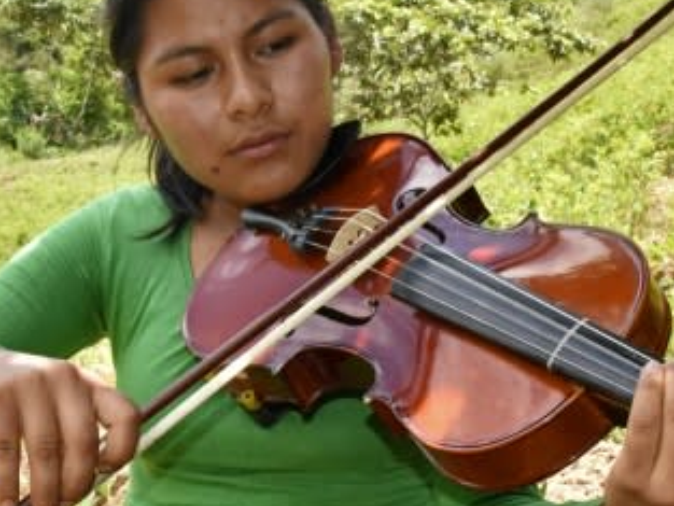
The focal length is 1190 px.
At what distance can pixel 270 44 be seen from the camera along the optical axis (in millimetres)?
1643

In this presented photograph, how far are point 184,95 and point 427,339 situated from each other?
0.46 metres

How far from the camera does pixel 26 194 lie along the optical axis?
27.0m

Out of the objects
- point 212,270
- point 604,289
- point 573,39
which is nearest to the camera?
point 604,289

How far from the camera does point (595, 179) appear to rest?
6.32 metres

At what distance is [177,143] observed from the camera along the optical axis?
1.67m

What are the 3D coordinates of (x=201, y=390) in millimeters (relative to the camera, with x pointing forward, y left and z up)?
(1397, 154, -160)

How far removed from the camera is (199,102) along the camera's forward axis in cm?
163

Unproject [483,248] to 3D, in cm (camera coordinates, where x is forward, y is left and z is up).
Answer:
(161, -20, 1)

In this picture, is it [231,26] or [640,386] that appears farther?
[231,26]

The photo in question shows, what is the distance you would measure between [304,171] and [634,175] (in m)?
4.77

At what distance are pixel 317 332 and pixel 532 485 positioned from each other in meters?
0.36

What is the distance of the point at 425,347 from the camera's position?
4.98 feet

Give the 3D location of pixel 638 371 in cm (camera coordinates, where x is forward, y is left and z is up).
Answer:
(128, -33, -13)

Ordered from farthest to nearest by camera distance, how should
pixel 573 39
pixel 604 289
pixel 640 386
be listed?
pixel 573 39, pixel 604 289, pixel 640 386

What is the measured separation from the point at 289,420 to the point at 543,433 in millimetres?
375

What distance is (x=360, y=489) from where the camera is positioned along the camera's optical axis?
62.2 inches

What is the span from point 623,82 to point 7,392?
32.2ft

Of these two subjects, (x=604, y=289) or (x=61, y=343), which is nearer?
(x=604, y=289)

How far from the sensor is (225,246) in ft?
5.67

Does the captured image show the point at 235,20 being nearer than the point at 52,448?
No

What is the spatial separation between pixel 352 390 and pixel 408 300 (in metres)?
0.15

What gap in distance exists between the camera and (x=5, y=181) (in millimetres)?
30205
